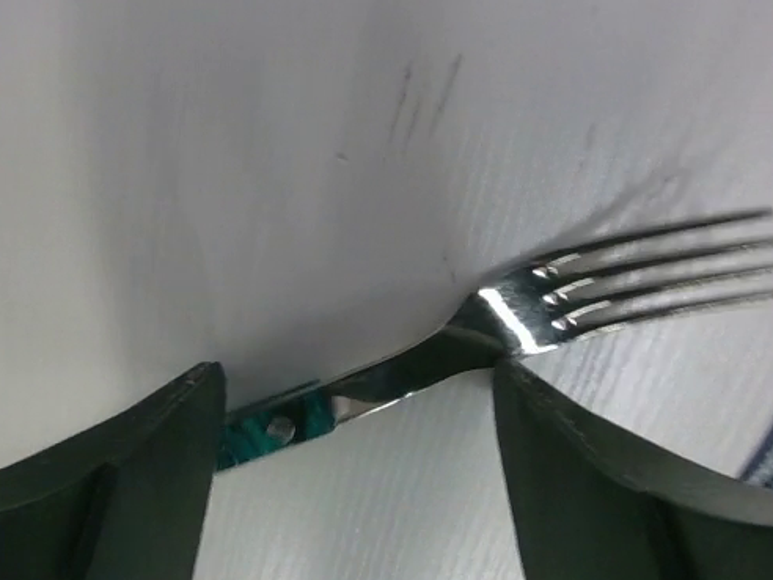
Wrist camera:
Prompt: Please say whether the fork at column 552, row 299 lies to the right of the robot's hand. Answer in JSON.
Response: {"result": true}

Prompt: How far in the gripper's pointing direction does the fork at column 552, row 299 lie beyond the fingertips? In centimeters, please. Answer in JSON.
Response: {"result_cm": 0.9}

